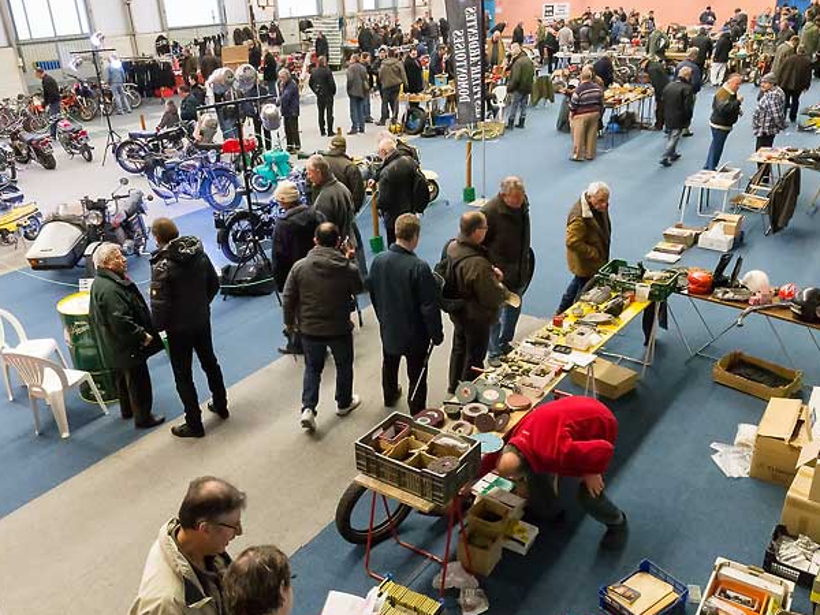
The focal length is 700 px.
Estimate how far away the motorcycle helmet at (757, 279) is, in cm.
526.6
